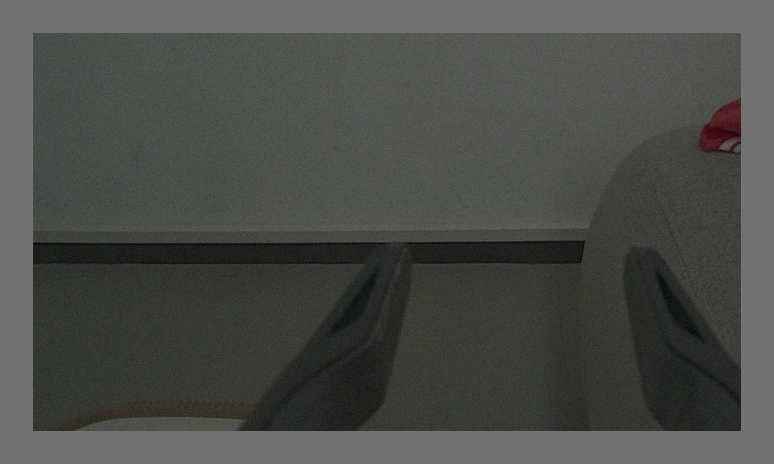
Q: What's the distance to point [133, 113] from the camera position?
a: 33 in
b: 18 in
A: a
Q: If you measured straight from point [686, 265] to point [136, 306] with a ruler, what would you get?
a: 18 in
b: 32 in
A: b
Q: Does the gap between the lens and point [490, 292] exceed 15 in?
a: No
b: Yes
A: b
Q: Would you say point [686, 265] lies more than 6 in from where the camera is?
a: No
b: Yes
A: b
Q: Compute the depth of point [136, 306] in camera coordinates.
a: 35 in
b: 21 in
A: a
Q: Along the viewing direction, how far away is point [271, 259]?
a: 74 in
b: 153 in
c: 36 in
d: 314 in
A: c
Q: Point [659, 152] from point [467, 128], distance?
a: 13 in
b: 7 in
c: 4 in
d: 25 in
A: a
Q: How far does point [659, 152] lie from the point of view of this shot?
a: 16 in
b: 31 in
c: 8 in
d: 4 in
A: a
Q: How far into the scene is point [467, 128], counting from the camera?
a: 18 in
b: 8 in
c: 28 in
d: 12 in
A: c
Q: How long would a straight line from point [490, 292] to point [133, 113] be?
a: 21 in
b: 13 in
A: a
